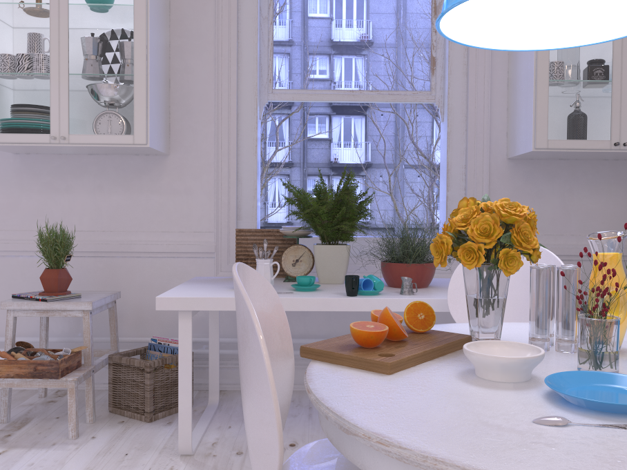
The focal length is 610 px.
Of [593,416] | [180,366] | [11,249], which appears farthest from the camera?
[11,249]

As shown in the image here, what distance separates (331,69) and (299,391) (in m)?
1.76

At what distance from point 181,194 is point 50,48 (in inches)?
36.4

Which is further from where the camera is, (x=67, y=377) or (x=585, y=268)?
(x=585, y=268)

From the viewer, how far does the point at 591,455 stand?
76cm

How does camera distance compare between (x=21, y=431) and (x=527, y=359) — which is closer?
(x=527, y=359)

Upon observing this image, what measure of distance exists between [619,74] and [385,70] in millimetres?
1179

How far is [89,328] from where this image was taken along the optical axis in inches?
107

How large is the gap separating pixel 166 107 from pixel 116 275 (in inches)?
36.5

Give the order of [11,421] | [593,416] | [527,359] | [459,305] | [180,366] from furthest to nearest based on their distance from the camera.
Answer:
1. [11,421]
2. [180,366]
3. [459,305]
4. [527,359]
5. [593,416]

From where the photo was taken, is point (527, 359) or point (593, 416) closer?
point (593, 416)

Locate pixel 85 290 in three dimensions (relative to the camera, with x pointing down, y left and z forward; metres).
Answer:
(0.28, 1.14, 3.09)

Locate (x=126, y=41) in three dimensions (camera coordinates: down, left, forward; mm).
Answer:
(-893, 862, 2848)

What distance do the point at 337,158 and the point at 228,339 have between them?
3.69m

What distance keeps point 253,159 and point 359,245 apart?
73 cm

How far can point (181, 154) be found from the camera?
128 inches

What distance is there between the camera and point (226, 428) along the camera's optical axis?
2.66m

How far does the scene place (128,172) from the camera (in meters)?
3.26

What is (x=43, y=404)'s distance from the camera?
2.99m

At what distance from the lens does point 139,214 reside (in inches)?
129

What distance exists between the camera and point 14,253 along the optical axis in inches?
129

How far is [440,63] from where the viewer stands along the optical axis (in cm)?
337

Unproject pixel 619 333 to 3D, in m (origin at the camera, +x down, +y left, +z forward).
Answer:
(0.18, -0.57, 1.14)
